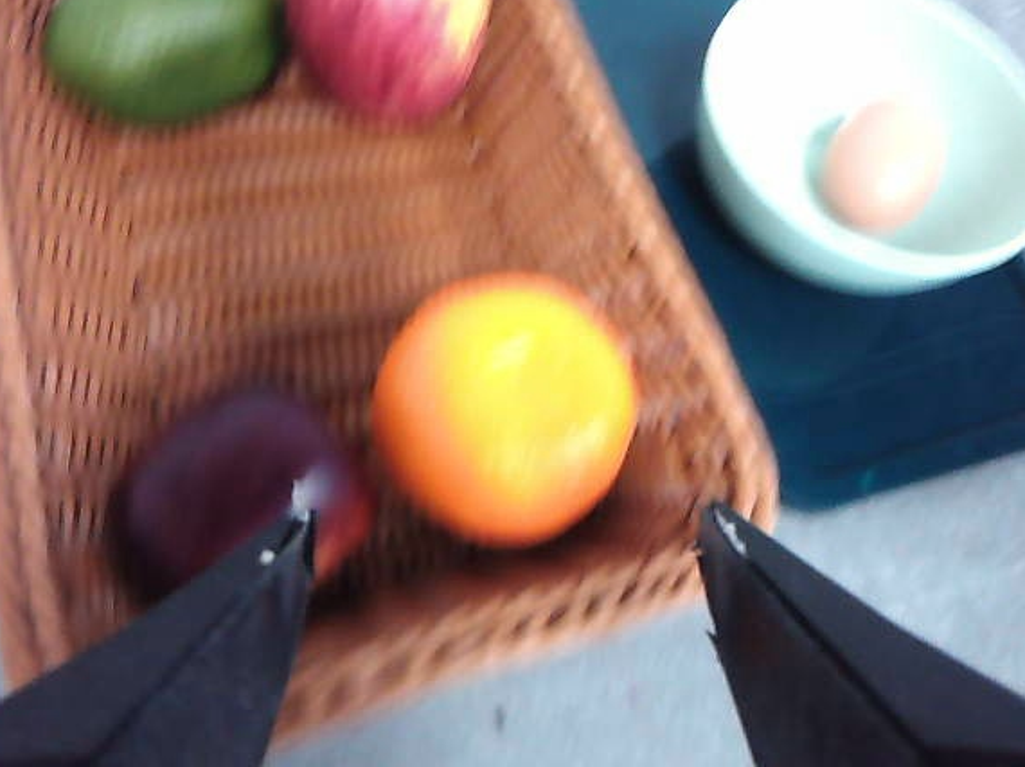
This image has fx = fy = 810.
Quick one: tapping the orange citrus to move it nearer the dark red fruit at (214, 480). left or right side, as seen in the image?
right
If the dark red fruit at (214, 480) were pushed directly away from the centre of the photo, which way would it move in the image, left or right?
left
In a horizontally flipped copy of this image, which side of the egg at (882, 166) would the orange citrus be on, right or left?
right
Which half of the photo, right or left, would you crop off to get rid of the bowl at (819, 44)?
right
